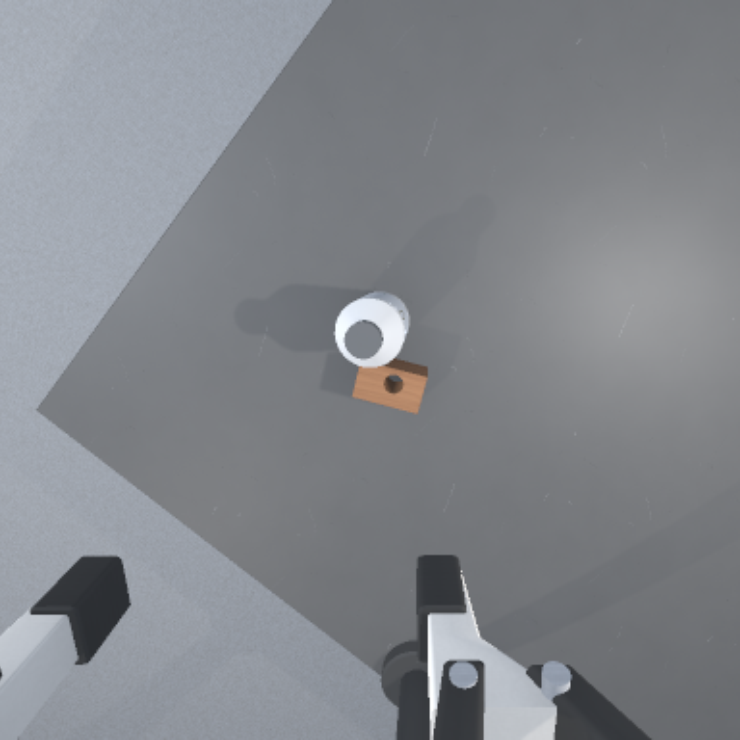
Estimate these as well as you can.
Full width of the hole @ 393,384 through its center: 0.02 m
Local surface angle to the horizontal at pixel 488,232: 0 deg
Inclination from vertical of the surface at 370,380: 90 deg
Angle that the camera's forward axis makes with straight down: 15 deg
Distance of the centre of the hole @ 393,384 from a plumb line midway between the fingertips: 0.05 m
